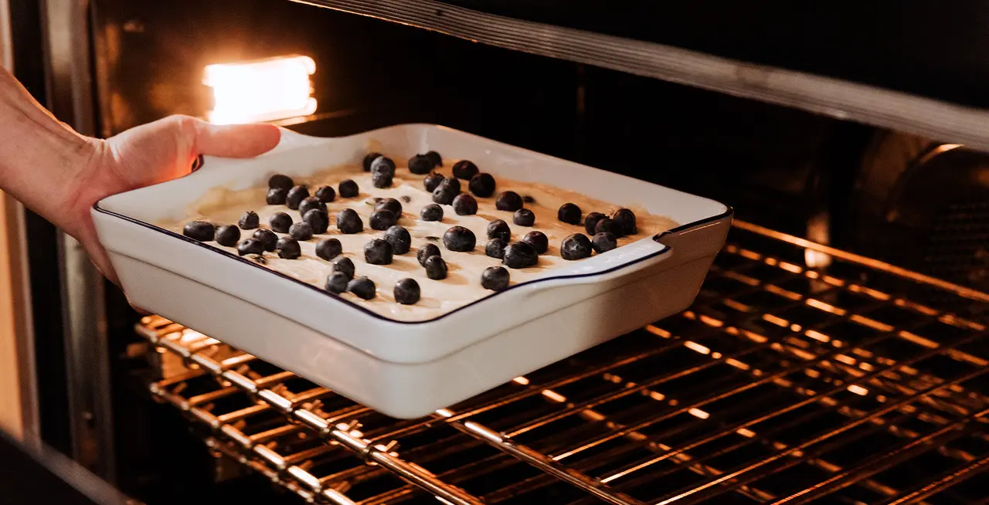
The z-distance from the camera to the glowing oven bulb at [260, 90] is 108.3 cm.
The difference in camera distance, the point at [463, 67] minus the point at [561, 35], is 44.5 cm.
In this image, the depth of the point at [353, 370] is roughly 76.2 cm.
Along the camera's viewing axis, the point at [879, 99] is 63.0 cm out.
In the real scene, the glowing oven bulb at [260, 90] and the point at [879, 99] are separated by 55.5 cm, point to point.
